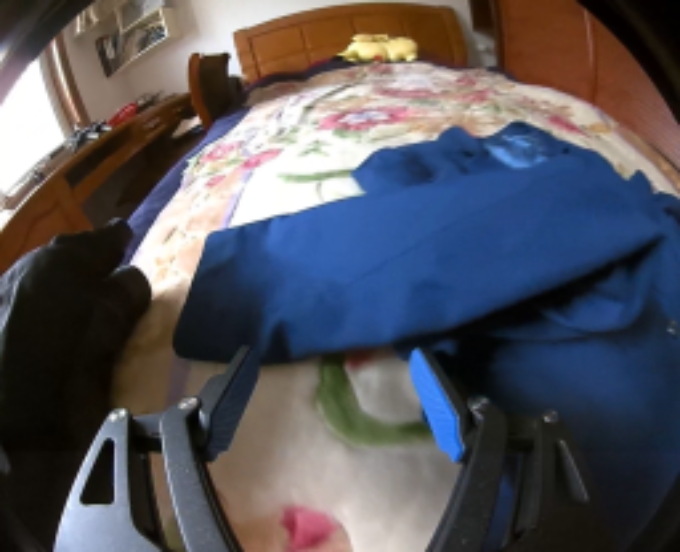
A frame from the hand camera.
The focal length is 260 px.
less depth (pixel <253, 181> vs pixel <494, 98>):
Pixel <253, 181>
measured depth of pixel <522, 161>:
219 mm
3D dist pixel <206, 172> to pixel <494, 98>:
770 mm
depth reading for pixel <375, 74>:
901 mm
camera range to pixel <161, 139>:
981 mm
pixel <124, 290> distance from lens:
169 mm
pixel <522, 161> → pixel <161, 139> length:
1483 mm
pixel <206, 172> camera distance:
393 mm
